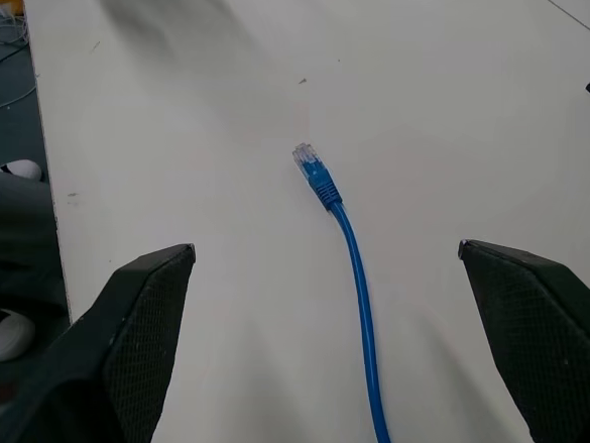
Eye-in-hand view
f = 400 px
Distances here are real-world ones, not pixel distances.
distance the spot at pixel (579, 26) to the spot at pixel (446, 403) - 30.1 cm
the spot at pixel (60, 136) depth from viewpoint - 23.9 cm
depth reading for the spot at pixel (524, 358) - 7.6 cm
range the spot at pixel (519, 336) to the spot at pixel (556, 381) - 1.1 cm
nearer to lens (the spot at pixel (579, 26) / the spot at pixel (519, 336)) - The spot at pixel (519, 336)
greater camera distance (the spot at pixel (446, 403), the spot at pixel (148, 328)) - The spot at pixel (446, 403)
